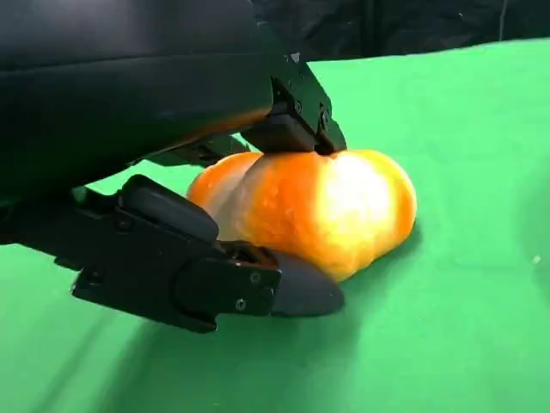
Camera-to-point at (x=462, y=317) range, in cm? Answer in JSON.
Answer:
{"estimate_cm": 12.4}
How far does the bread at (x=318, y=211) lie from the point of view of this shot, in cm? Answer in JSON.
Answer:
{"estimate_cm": 11.5}
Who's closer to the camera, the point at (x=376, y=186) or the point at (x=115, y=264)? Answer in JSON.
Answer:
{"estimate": "point at (x=115, y=264)"}
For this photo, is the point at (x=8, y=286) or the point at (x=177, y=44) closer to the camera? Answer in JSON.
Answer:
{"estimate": "point at (x=177, y=44)"}
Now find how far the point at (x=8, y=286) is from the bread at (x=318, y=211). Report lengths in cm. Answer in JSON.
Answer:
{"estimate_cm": 18.9}
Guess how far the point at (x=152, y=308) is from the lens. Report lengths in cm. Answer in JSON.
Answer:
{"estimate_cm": 8.3}
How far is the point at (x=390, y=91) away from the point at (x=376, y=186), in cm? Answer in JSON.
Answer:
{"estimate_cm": 20.2}
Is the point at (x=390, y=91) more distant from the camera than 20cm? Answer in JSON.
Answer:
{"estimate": true}
